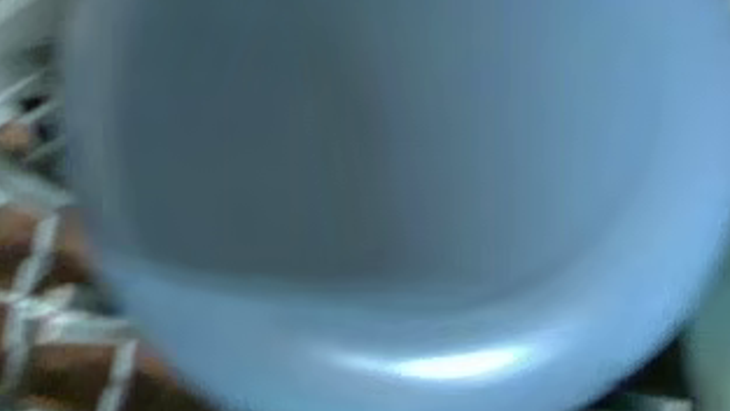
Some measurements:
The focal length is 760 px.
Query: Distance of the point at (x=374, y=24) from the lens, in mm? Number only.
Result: 183
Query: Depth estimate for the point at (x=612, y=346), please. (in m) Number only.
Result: 0.190
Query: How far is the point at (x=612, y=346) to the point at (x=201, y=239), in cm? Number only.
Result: 10.2
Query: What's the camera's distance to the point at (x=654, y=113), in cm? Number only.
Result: 18.7
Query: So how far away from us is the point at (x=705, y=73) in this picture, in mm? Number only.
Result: 193
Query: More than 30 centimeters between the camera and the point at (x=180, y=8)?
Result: No.
